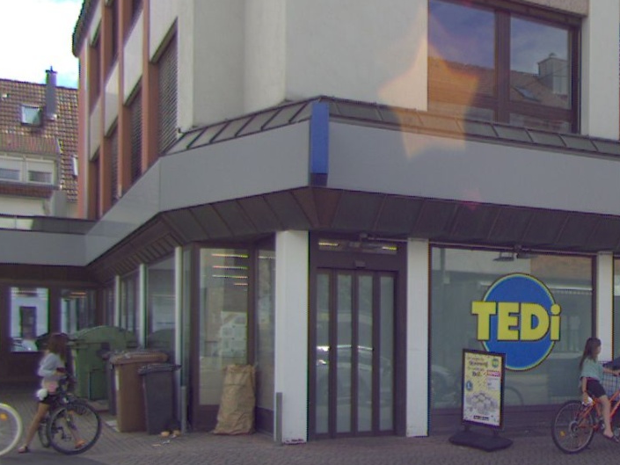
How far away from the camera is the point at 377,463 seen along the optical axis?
30.2ft

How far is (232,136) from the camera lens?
11068mm

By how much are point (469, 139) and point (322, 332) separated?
117 inches

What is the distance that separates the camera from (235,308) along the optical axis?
12422 mm

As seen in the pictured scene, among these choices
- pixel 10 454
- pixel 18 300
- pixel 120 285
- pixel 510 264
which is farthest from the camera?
pixel 18 300

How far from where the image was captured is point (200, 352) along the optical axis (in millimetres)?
12379

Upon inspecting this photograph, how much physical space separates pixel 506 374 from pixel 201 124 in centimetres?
523

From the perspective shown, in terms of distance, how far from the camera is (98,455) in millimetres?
9526

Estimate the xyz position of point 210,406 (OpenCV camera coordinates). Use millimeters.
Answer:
(-1345, 2305, 12191)

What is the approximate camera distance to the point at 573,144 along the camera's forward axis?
449 inches

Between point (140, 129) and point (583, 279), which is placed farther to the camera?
point (140, 129)

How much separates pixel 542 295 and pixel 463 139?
2805mm

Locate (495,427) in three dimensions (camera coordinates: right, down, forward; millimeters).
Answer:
(2494, 2535, 11394)

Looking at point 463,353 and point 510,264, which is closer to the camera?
point 463,353

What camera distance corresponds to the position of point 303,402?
1082cm

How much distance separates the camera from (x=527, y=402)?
11.9 m

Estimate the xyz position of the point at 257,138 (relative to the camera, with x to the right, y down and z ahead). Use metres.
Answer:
(-0.57, -1.05, 10.65)

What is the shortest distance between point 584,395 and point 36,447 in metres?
6.40

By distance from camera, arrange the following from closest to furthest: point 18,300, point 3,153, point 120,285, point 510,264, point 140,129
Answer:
point 510,264
point 140,129
point 120,285
point 18,300
point 3,153

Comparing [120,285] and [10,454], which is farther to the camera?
[120,285]

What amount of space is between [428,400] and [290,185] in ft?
11.2

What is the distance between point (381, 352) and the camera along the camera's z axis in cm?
1133

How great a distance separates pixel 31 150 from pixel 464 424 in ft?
102
